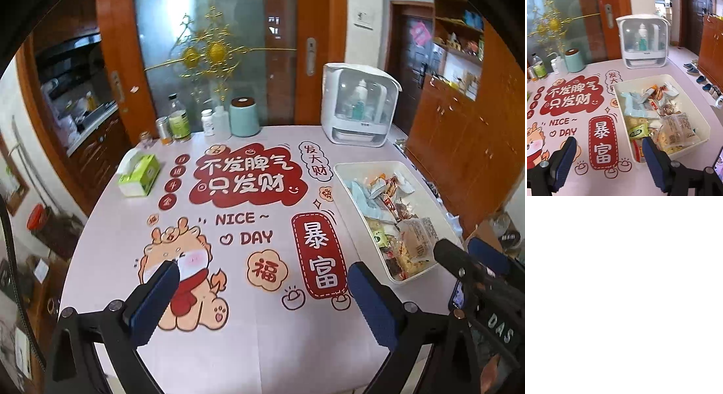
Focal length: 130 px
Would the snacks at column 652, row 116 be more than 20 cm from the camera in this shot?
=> Yes
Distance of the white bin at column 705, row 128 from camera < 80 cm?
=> Yes
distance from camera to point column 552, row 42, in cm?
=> Roughly 69.3 cm from the viewpoint.
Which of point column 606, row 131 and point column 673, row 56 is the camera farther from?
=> Point column 673, row 56 is the farther one.
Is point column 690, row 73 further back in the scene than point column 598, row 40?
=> Yes
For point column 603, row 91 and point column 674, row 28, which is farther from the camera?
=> Point column 674, row 28.
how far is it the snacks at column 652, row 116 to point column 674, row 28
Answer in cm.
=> Around 329.8 cm, point to point.
